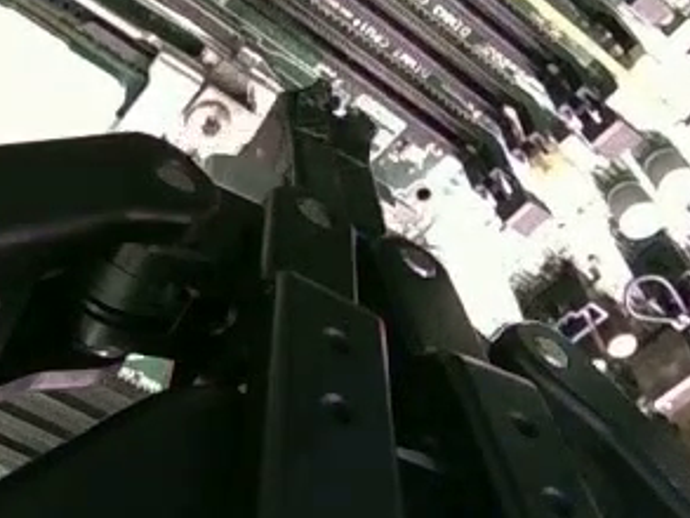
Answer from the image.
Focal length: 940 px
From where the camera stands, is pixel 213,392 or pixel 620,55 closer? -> That would be pixel 213,392.
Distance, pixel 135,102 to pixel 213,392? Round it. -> approx 8 centimeters
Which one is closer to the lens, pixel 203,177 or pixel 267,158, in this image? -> Pixel 203,177 is the nearer one.
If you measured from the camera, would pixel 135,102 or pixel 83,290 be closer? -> Pixel 83,290, it seems.
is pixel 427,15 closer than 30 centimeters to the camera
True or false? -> true
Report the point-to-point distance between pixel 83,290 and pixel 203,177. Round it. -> Somewhere around 2 centimeters.
